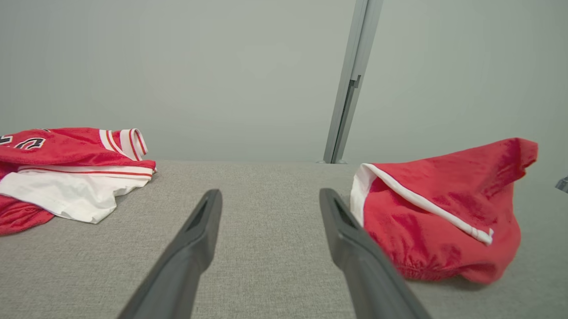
Is point (x=475, y=226) nearer the camera than point (x=246, y=190) is?
A. Yes
B. No
Answer: A.
Let me know the depth of point (x=339, y=123).
A. 39.4 centimetres
B. 76.2 centimetres
C. 284.2 centimetres
D. 147.1 centimetres
Answer: B.
Tell me the distance between the camera and point (x=248, y=25).
A. 107.0 centimetres
B. 61.3 centimetres
C. 186.7 centimetres
Answer: B.
Depth of point (x=308, y=0) from the viewer?
A. 102.0 centimetres
B. 61.0 centimetres
Answer: B.
At what distance from the camera does point (x=199, y=73) appear?
A. 43.3 centimetres
B. 64.1 centimetres
Answer: B.
depth from camera for point (x=60, y=200)
A. 5.7 centimetres
B. 12.4 centimetres
C. 26.7 centimetres
Answer: C.
